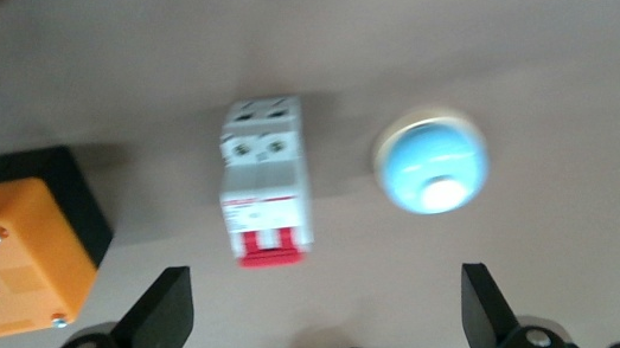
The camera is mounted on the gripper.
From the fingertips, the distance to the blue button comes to 0.108 metres.
